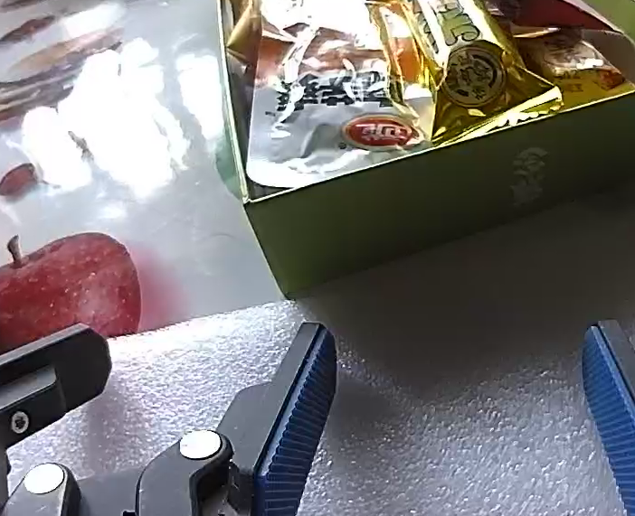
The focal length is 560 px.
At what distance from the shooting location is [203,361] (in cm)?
14.1

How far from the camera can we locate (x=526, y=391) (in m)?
0.116

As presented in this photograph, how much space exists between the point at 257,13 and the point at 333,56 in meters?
0.052

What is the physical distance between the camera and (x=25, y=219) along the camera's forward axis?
20.2cm

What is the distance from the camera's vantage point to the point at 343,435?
0.121 meters

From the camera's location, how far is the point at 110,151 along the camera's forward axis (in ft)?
0.719

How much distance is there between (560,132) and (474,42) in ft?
0.119

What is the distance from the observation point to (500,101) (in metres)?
0.139

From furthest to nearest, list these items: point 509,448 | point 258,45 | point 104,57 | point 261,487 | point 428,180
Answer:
point 104,57 → point 258,45 → point 428,180 → point 509,448 → point 261,487

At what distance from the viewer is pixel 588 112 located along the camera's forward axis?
0.129m

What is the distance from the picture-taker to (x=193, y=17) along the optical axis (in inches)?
11.49

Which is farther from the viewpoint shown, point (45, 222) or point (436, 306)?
point (45, 222)

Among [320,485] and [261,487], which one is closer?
[261,487]

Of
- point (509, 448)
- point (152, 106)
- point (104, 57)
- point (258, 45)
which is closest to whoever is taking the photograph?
point (509, 448)

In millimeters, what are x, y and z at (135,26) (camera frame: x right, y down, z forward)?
(-115, -131, 301)

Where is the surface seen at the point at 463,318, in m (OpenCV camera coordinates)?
(0.036, 0.015, 0.134)

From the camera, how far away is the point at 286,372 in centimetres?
10.2

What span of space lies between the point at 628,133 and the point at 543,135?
3.1cm

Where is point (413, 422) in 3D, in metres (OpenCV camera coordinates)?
(0.020, 0.037, 0.119)

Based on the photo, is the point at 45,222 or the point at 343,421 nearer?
the point at 343,421

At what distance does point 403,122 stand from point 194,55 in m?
0.151

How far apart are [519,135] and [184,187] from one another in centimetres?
11.8

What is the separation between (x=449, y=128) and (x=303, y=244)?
5.0cm
